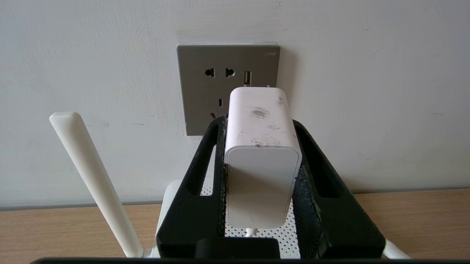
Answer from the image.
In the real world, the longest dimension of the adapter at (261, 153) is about 0.072 meters.
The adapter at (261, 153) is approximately 0.030 meters in width.
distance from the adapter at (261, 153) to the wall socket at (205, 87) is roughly 0.135 meters
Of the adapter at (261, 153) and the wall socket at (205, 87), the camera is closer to the adapter.
